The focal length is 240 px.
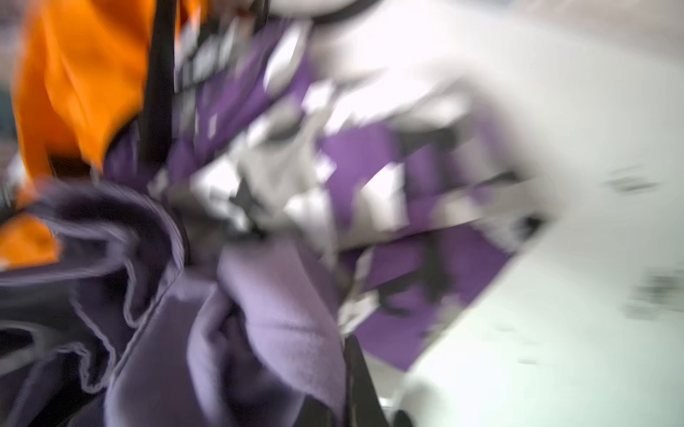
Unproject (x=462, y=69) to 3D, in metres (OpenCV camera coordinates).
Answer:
(0.151, -0.163, 0.296)

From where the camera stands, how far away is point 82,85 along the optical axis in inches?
11.16

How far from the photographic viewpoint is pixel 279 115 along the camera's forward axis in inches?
10.16

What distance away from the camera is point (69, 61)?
28.2cm

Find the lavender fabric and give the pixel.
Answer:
[276, 296]

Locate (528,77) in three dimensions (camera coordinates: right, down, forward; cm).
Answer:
(21.9, -14.5, 27.8)

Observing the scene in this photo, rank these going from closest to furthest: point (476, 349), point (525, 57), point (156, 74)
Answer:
point (476, 349)
point (156, 74)
point (525, 57)

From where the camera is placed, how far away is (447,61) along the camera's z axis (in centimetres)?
30.3

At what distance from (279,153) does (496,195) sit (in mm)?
182

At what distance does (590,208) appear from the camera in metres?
0.237

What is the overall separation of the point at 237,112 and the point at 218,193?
89 mm

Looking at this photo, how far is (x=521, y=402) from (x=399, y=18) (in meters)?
0.433

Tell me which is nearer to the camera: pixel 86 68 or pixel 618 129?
pixel 618 129

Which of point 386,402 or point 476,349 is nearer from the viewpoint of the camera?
point 386,402

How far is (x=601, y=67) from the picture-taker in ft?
0.869

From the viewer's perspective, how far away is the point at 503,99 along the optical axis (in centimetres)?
27.8

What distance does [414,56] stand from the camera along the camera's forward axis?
0.313 meters

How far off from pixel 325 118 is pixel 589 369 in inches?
12.30
